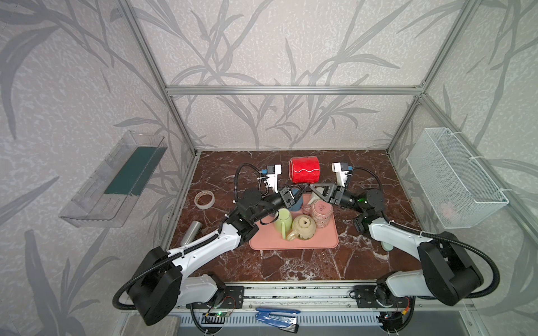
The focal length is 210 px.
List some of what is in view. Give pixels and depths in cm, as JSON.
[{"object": "white wire basket", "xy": [458, 188], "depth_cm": 65.1}, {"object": "tape roll", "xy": [208, 205], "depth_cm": 98.6}]
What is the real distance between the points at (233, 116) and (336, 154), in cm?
62.8
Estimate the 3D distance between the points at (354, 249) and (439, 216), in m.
0.339
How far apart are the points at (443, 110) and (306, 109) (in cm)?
60.0
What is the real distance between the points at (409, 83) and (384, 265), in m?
0.823
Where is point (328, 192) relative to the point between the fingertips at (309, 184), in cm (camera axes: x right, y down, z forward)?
6.0, 2.3, -1.7
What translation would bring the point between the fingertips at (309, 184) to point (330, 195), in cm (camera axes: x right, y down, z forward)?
6.6, 3.3, -2.7
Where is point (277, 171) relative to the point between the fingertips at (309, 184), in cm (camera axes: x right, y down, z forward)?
-10.7, -4.7, -4.4
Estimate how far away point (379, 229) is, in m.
0.607
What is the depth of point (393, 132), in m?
1.191
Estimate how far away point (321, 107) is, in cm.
107.4
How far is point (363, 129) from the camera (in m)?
1.185
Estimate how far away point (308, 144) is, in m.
1.247
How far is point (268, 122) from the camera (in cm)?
113.6
